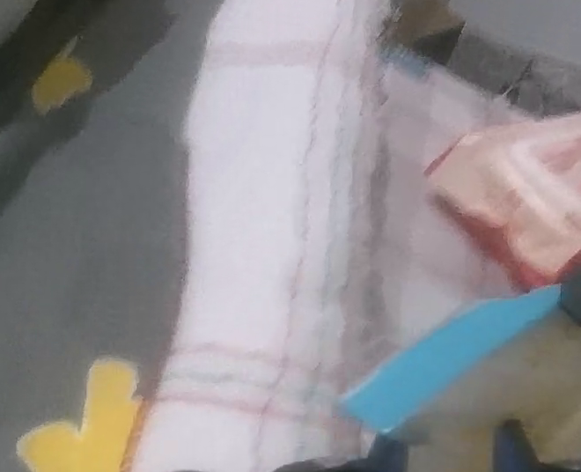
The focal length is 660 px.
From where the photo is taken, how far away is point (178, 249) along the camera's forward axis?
0.273 meters

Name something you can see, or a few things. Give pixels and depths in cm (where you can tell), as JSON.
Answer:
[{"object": "white checked blanket", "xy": [288, 121], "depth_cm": 34.1}, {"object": "clear zip bag", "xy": [517, 385]}, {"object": "blue top strip", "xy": [446, 358]}]

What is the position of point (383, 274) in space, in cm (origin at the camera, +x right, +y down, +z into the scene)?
(5.1, 2.1, 36.1)

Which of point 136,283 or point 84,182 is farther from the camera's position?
point 84,182

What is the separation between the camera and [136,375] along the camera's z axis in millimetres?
224

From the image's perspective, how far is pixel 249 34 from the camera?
426mm

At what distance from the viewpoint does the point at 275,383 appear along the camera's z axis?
224 millimetres

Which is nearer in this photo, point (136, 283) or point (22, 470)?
point (22, 470)

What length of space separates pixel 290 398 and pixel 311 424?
1.1 centimetres

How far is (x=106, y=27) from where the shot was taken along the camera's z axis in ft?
1.318

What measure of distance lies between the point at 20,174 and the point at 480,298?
0.861 feet

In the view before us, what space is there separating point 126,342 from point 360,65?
0.249 metres

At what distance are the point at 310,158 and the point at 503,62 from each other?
155.0 centimetres

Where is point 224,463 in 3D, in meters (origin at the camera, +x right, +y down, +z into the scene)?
(-0.023, 0.070, 0.198)

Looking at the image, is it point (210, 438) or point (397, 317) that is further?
point (397, 317)

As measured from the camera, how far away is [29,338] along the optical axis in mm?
234

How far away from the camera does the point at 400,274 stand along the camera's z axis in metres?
0.365

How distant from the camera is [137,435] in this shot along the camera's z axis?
8.07 inches
